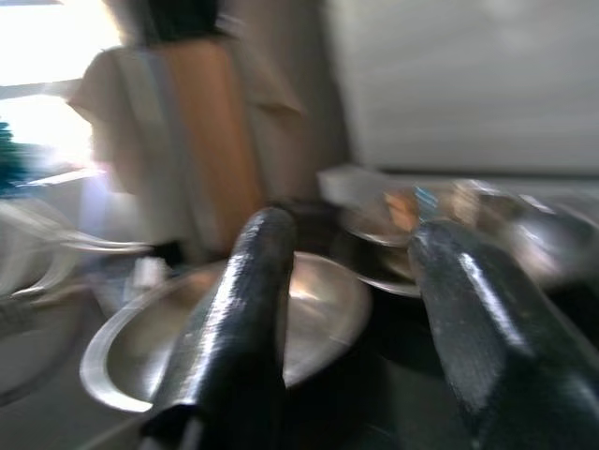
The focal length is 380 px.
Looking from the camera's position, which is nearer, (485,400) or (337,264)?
(485,400)

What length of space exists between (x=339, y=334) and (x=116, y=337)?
0.148 m

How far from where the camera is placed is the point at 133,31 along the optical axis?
0.402m

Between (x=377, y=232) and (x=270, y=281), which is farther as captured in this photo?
(x=377, y=232)

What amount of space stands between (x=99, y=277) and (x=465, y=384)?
491mm

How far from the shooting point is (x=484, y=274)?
67 millimetres

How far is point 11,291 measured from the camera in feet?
1.144

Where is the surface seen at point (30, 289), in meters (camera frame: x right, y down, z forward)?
(-0.264, 0.067, 0.363)

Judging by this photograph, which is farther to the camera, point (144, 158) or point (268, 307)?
point (144, 158)

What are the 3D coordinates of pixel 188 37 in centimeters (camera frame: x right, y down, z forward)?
(-11.4, -18.5, 37.8)

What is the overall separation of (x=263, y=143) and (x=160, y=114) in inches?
5.26

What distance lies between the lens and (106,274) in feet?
1.554

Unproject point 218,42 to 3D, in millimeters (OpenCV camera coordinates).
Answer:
(-83, -180, 379)

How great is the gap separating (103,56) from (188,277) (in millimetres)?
273

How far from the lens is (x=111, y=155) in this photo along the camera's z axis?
1.389 feet

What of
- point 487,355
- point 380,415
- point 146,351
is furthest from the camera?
point 146,351

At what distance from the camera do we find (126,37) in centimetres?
40.6

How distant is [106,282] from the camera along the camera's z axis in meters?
0.454

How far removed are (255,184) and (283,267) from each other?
13.15 inches

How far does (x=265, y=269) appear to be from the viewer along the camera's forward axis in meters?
0.069

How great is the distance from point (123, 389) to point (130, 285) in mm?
234

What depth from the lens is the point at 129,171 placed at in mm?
430

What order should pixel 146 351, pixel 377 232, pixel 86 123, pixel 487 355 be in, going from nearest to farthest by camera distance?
pixel 487 355
pixel 146 351
pixel 377 232
pixel 86 123
